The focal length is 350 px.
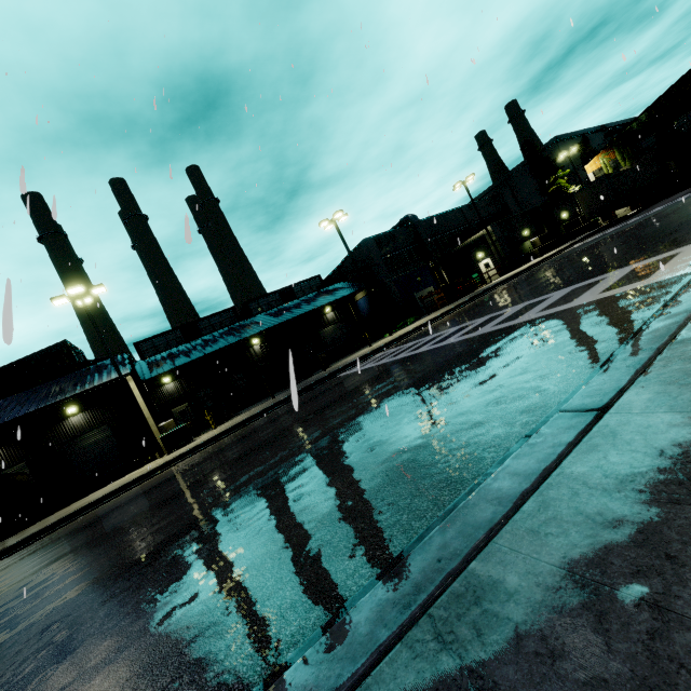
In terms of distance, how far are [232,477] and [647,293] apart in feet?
26.2

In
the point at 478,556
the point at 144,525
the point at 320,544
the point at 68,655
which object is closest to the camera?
the point at 478,556

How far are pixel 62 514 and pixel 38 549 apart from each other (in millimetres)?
5068

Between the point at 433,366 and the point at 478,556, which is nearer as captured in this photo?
the point at 478,556

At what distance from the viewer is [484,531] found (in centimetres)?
171

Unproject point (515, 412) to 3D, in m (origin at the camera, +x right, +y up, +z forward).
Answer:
(1.75, -0.70, 3.56)

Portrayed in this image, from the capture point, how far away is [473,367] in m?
6.19

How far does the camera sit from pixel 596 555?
1.34 metres

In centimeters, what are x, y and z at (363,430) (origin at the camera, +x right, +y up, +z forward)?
(29, -140, 570)

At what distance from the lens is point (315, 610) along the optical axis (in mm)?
2189

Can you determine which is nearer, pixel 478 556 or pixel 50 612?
pixel 478 556

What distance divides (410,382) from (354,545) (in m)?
5.11

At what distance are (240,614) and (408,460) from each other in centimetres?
200

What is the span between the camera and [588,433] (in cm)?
212

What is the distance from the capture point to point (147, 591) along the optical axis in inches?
145

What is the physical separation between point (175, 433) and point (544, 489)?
19631 millimetres

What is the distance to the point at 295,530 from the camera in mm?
3395

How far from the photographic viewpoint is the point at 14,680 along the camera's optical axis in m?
3.20

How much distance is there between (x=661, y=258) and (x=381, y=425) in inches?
286

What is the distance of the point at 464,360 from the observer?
23.4 feet

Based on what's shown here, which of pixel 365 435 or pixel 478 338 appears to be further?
pixel 478 338

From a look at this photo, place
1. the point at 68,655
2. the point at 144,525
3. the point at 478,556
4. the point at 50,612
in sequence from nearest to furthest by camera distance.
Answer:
the point at 478,556
the point at 68,655
the point at 50,612
the point at 144,525

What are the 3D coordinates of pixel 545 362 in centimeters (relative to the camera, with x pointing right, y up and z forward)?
(267, -22, 461)
